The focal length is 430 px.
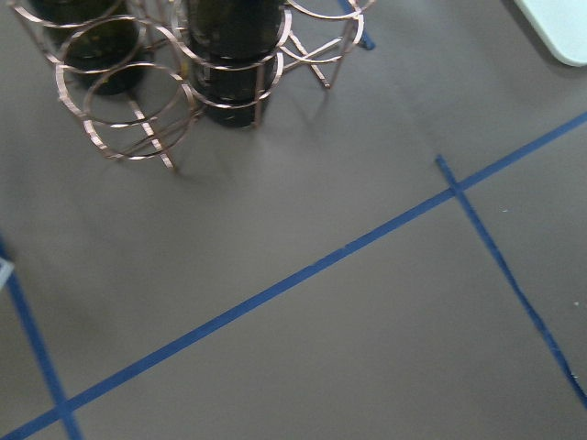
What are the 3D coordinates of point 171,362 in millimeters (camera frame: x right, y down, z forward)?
(-95, 109, 330)

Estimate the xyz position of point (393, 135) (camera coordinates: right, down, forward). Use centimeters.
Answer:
(10.0, -8.7, 42.5)

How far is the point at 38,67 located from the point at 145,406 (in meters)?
0.294

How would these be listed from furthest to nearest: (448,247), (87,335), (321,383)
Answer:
1. (448,247)
2. (321,383)
3. (87,335)

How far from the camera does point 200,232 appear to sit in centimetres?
35.9

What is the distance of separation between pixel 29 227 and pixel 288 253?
0.206m

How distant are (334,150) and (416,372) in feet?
0.703

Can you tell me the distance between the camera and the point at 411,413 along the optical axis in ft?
1.191

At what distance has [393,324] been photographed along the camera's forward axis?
1.241 feet

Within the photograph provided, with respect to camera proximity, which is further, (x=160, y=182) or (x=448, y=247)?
(x=448, y=247)

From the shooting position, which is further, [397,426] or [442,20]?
[442,20]

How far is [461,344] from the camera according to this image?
1.280ft

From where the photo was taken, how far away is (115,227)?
0.345m

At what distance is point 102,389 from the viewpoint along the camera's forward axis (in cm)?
31.6

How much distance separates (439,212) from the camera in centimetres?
41.8

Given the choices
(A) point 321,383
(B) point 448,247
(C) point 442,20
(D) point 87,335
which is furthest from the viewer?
(C) point 442,20

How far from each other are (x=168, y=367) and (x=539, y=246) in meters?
0.375

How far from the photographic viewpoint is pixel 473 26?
1.593ft

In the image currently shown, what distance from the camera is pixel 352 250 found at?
15.24 inches

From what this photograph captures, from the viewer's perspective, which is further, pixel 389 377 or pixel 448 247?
pixel 448 247

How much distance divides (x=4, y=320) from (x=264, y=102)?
0.275 meters

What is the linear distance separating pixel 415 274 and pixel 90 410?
0.290 m

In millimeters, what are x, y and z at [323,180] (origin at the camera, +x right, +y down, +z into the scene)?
(28, -39, 396)
